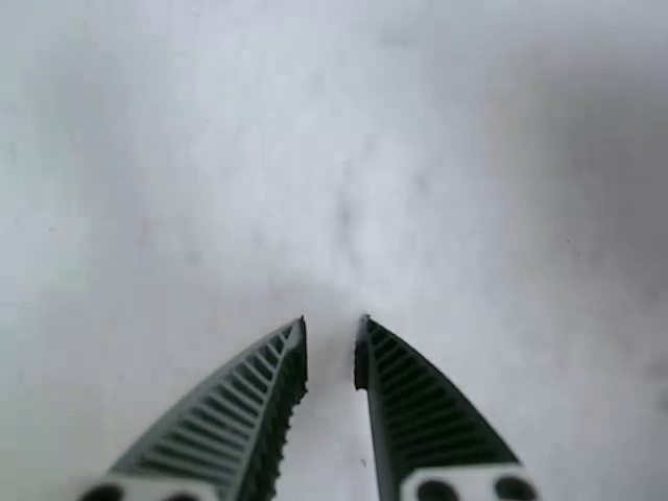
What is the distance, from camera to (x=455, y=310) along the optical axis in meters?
0.13

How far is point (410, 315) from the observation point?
0.13 m

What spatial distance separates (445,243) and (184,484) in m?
0.08

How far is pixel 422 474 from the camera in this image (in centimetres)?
8.5

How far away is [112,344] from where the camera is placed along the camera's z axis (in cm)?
14.6

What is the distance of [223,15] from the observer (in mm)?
138

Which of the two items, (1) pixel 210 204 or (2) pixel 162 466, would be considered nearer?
(2) pixel 162 466

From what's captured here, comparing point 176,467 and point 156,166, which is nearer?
point 176,467

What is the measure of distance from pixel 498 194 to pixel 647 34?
5.4 centimetres

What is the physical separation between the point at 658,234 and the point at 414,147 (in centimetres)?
6.4

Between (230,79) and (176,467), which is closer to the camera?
(176,467)

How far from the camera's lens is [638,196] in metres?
0.12

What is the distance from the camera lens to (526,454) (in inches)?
4.86

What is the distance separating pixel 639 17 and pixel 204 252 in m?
0.13

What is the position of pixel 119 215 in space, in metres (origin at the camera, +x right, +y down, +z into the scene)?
(-0.065, -0.011, 0.145)

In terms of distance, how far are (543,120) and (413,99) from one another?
0.111 feet

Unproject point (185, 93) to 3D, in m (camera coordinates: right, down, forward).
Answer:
(-0.044, -0.046, 0.139)

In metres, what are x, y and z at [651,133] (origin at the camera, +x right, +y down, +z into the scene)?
(0.080, -0.029, 0.118)

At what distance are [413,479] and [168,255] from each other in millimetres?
95

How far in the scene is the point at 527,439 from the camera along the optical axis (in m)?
0.12

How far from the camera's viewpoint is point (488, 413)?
0.412ft
